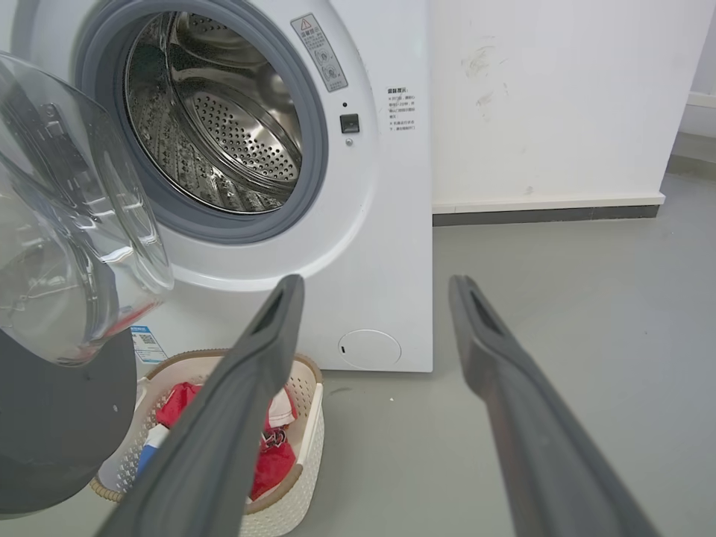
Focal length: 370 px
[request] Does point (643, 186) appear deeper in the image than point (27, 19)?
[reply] Yes.
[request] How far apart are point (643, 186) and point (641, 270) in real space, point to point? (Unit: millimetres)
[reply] The distance separating point (643, 186) and point (641, 270) is roughly 296 millimetres.
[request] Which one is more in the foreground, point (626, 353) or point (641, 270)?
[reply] Between point (626, 353) and point (641, 270), the lens is nearest to point (626, 353).
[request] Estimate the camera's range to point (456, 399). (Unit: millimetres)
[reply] From the lens, point (456, 399) is about 666 millimetres away.
